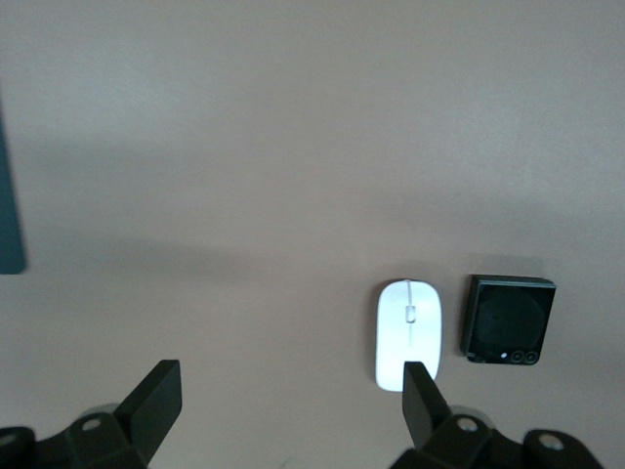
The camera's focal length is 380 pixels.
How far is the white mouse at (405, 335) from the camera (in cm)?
34.4
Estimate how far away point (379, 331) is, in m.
0.34
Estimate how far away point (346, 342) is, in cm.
36.5
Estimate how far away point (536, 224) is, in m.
0.34
